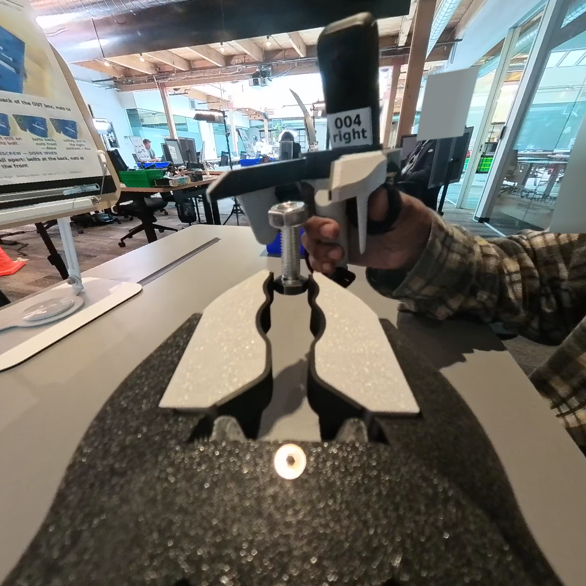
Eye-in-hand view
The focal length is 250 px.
Which has the larger depth value, the plaid sleeve near (482,276) or the silver bolt near (289,241)? Answer: The plaid sleeve is further.
From the viewpoint of this shot, is the tablet stand near (57,203) under 0.8m away? (yes/no) Answer: Yes.
The point at (319,1) further away than the point at (487,363)? (yes/no) Answer: Yes.
How far from the camera would you say the point at (148,406) is in metres? Answer: Roughly 0.063m from the viewpoint.
What is the depth value of the point at (445,345) in metres? Answer: It's roughly 0.309m from the lens.
Estimate the distance from the camera to the point at (524,315). Use metres. Answer: The camera is 0.289m from the point at (524,315).
What is the depth value of the point at (168,293) in metres? Answer: Its depth is about 0.442m.
What's the depth of the point at (585,253) in this frame in metres? Answer: 0.260m, roughly.
